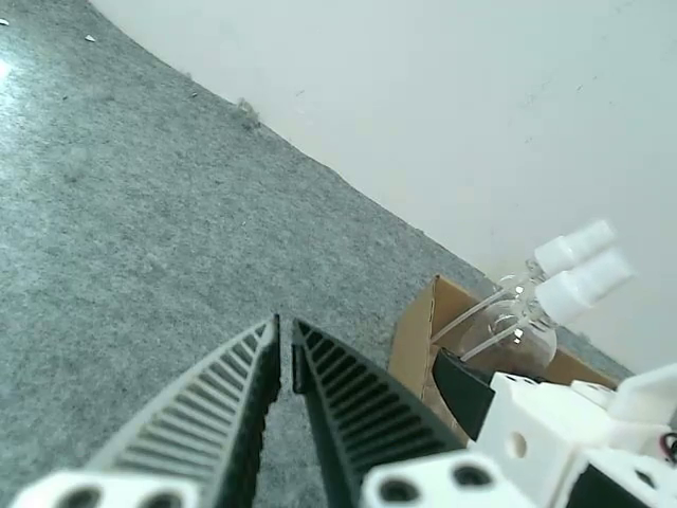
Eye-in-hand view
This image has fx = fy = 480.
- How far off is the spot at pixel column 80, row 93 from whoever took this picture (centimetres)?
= 31.4
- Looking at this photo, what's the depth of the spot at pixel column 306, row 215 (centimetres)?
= 32.7
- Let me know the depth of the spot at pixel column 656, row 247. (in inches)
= 16.9
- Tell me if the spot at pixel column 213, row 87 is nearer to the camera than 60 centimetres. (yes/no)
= yes
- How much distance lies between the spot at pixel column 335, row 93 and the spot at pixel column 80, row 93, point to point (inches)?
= 9.1
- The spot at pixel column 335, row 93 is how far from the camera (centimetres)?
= 46.4
